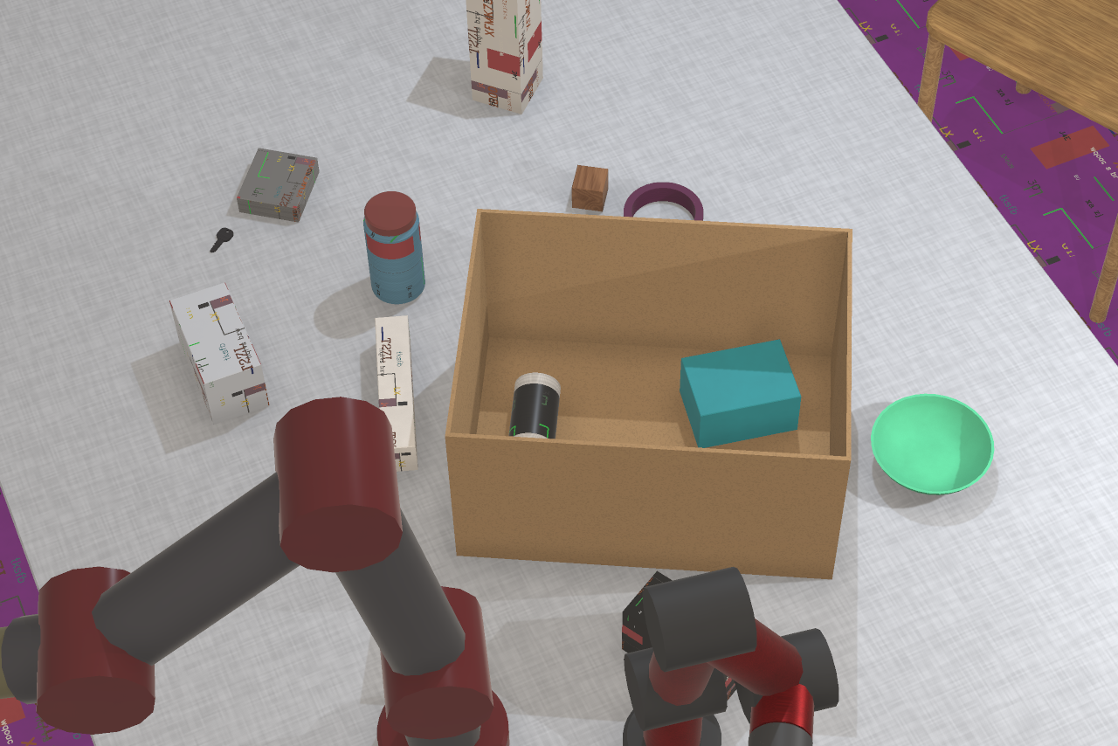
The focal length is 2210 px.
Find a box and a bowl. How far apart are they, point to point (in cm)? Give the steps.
Box: pixel (278, 184), depth ≈ 265.4 cm
Bowl: pixel (932, 444), depth ≈ 243.9 cm
Gap in the image plane ≈ 80.8 cm
Depth gap = 265.4 − 243.9 = 21.5 cm
Distance = √(gap in the image plane² + depth gap²) = √(80.8² + 21.5²) = 83.6 cm
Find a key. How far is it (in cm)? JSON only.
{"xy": [222, 238], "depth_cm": 263.6}
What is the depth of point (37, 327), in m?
2.563
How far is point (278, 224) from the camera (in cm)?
265.2
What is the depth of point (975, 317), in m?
2.550
